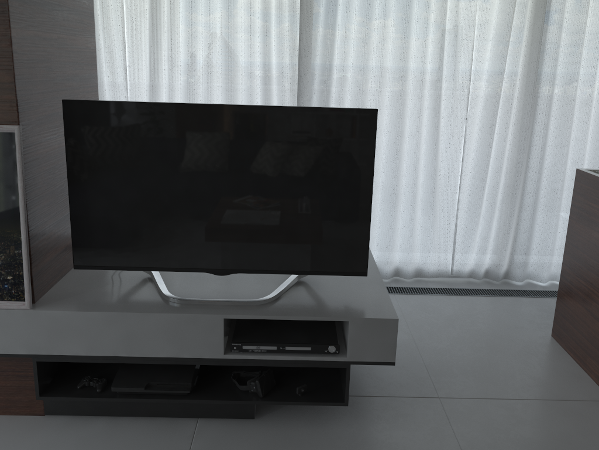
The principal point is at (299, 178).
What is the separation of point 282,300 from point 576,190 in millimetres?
1679

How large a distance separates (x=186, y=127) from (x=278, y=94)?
140 centimetres

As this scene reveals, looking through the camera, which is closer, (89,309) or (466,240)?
(89,309)

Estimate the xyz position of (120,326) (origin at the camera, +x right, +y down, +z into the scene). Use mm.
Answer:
(-692, 567, 1994)

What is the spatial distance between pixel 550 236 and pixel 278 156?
2364 mm

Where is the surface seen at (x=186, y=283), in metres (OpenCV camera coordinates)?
(-0.49, 0.46, 2.25)

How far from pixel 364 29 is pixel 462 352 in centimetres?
196

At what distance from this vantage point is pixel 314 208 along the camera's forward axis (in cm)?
211

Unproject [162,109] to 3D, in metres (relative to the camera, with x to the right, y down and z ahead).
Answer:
(-0.53, -0.27, 2.02)

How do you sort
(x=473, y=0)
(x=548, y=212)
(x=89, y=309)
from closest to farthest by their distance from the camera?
(x=89, y=309)
(x=473, y=0)
(x=548, y=212)

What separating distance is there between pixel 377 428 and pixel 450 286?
1.59m

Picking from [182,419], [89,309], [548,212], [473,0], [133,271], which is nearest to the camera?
[89,309]

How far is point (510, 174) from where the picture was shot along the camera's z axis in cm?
346

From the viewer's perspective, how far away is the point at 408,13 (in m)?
3.18

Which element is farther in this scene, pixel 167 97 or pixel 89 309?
pixel 167 97

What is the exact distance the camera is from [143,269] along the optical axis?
7.08ft

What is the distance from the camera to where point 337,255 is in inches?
85.0

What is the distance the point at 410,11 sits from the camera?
3191mm

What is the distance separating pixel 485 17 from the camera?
3.22 metres

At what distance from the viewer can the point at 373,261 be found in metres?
2.58

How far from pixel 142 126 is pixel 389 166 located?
73.3 inches

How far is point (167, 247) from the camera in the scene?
84.4 inches
